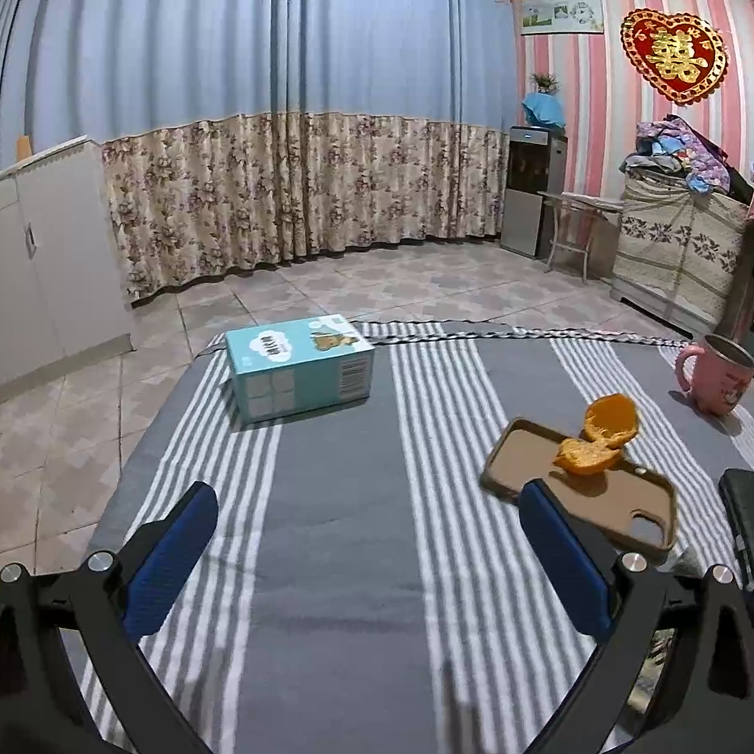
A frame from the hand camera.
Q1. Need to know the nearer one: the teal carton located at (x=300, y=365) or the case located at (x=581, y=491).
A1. The closer one is the case.

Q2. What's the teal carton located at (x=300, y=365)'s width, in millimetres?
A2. roughly 108mm

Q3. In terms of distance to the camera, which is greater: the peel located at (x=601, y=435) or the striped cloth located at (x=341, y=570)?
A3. the peel

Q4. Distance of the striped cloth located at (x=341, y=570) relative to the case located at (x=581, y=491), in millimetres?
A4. My estimate is 162mm.

